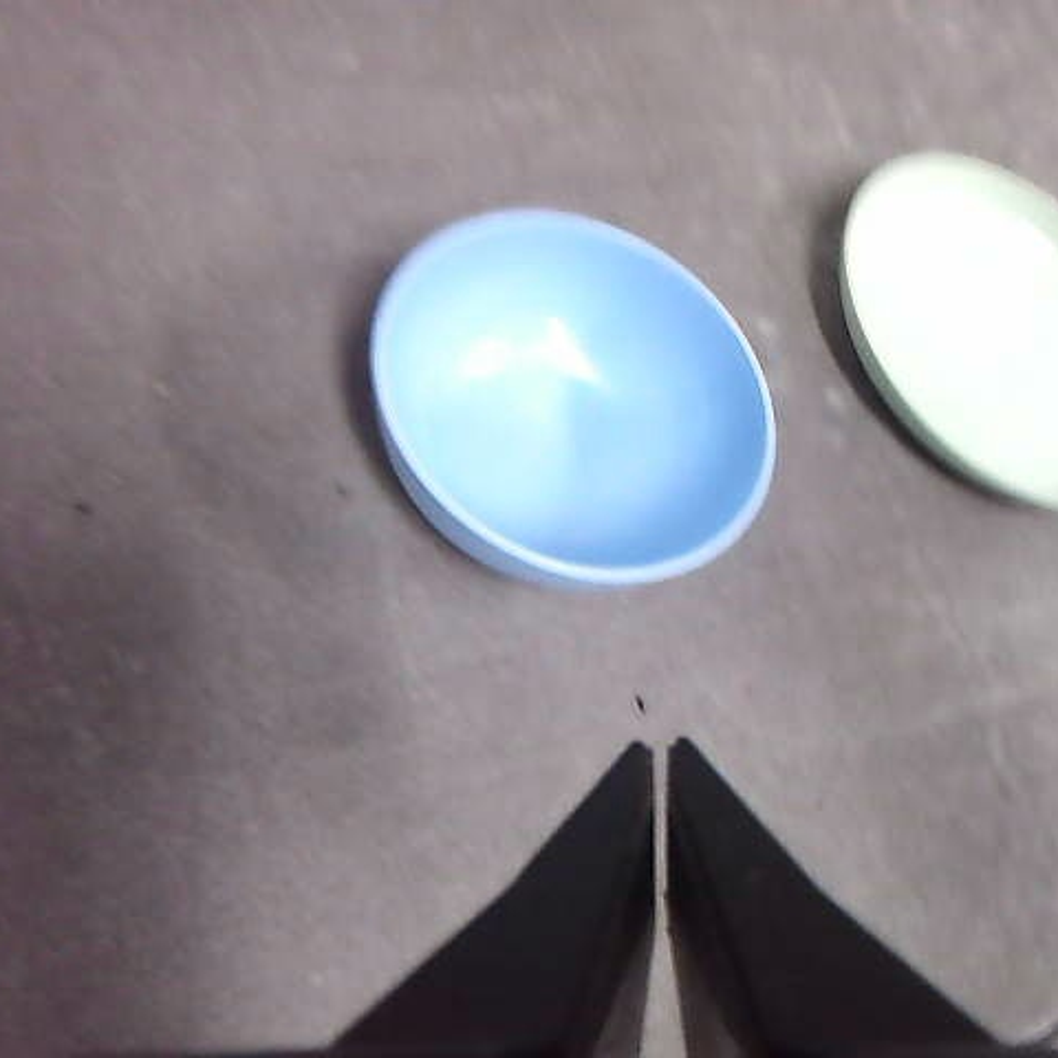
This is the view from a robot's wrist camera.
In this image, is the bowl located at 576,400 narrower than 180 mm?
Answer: yes
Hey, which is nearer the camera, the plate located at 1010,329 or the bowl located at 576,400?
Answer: the bowl
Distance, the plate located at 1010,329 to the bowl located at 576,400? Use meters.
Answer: 0.261 m
